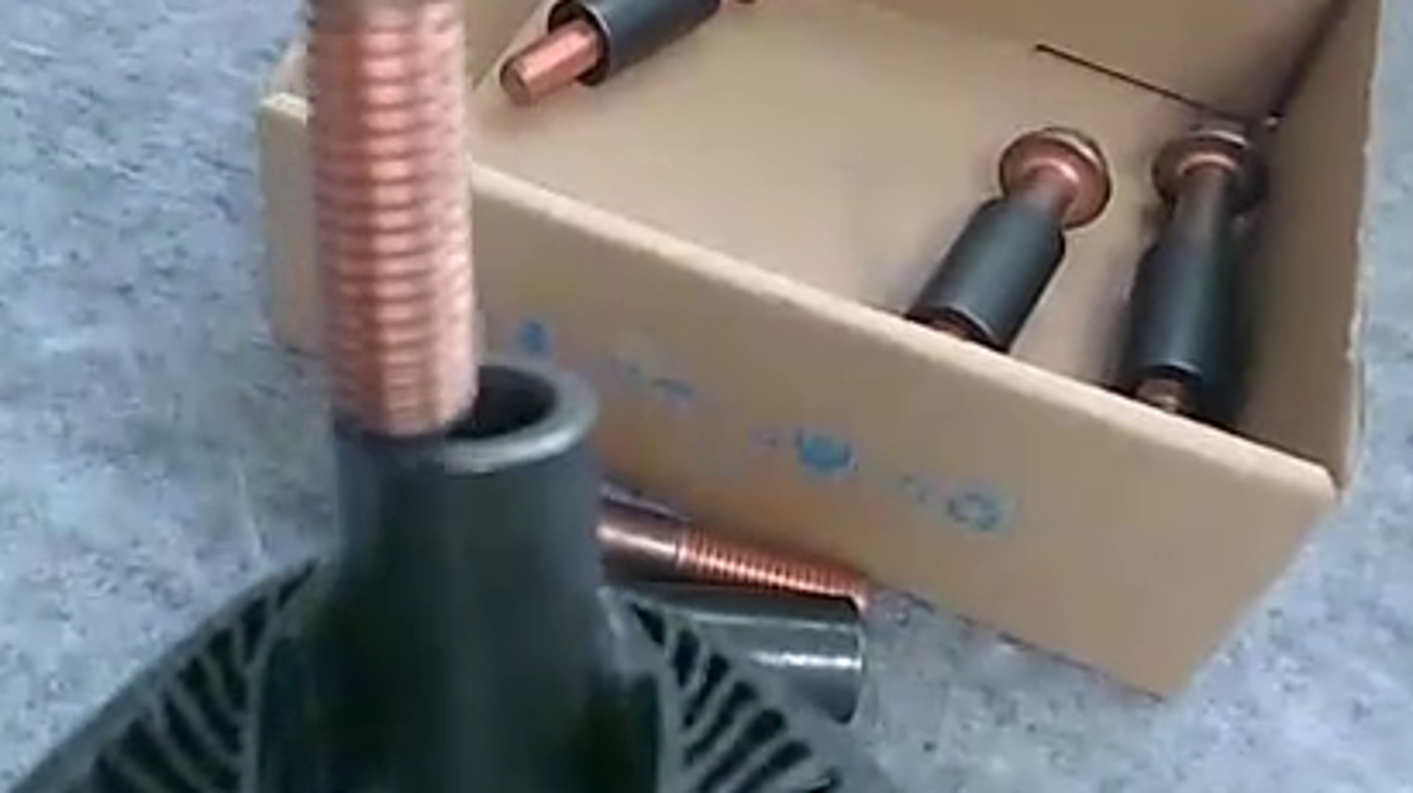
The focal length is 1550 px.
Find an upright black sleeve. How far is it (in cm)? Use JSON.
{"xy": [477, 636], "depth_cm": 10.3}
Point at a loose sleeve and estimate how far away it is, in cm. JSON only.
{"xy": [835, 667], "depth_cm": 21.8}
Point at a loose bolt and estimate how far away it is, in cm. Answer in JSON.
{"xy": [753, 563], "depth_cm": 23.0}
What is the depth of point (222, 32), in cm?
31.3
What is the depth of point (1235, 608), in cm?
21.1
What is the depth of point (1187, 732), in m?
0.225
